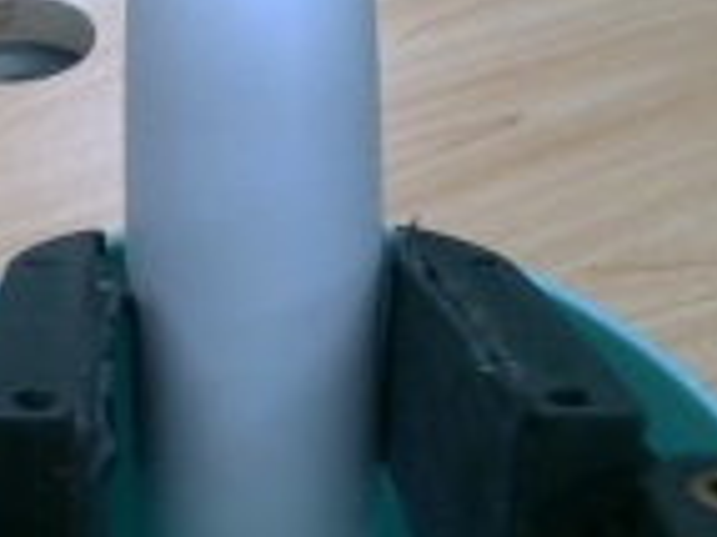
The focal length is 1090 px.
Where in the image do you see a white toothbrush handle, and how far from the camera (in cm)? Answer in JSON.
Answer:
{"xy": [248, 163], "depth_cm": 8.6}

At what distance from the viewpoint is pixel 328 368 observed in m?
0.090

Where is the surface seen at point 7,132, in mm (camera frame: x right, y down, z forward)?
(-95, -37, 282)

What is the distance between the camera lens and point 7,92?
29.6cm

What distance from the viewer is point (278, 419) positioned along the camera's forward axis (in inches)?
3.47

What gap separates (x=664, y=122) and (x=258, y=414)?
0.257 metres

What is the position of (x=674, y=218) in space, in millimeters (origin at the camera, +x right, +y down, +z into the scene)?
(76, -13, 292)

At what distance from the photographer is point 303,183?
87 mm

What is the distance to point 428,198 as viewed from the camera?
28.6cm

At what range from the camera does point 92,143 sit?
28.5 cm

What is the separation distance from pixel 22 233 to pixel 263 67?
0.185 metres

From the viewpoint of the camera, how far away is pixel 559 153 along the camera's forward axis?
307 mm

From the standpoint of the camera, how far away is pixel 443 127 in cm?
30.9
